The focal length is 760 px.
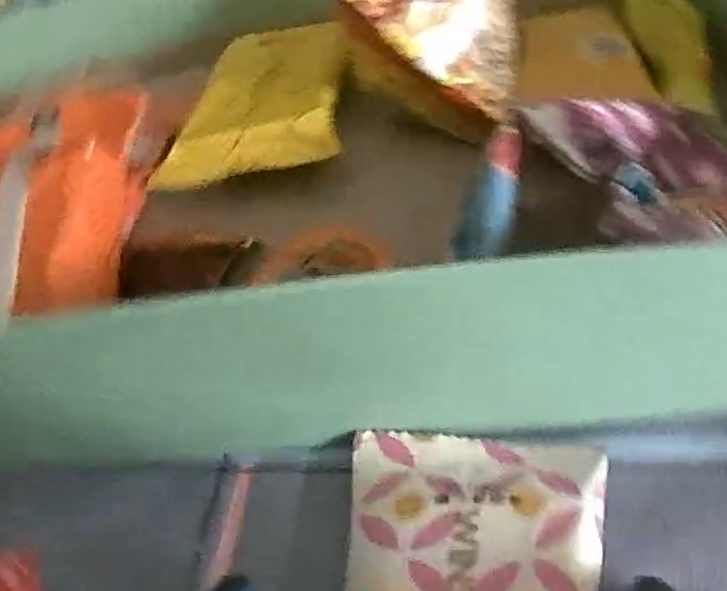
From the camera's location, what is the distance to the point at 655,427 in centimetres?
18.3

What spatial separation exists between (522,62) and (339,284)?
162 mm

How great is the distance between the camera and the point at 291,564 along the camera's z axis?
177 millimetres

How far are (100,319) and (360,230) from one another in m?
0.108

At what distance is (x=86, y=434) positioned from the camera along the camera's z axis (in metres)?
0.199

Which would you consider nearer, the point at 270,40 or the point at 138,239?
the point at 138,239

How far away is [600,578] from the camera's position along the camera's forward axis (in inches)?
5.90

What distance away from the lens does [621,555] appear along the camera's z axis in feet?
0.529

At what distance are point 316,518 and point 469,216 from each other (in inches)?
3.40

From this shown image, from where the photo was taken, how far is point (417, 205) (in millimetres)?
259

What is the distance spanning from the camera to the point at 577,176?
19.6cm

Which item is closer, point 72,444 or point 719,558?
point 719,558

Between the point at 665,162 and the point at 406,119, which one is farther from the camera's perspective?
the point at 406,119

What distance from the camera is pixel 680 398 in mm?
178

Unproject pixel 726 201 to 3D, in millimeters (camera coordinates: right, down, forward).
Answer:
(98, -28, 192)

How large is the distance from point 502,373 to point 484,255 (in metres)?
0.031

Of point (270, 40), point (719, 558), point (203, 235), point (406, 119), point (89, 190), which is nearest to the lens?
point (719, 558)

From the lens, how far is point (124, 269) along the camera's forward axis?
25.0 cm

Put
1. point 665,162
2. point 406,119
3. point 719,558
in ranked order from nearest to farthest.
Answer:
point 719,558
point 665,162
point 406,119

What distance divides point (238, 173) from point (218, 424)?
10.9 centimetres

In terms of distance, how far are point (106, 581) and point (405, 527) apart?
0.081 meters

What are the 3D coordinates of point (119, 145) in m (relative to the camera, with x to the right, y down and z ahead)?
(-0.082, -0.052, 0.246)

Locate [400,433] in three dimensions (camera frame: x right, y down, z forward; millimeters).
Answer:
(9, 35, 191)
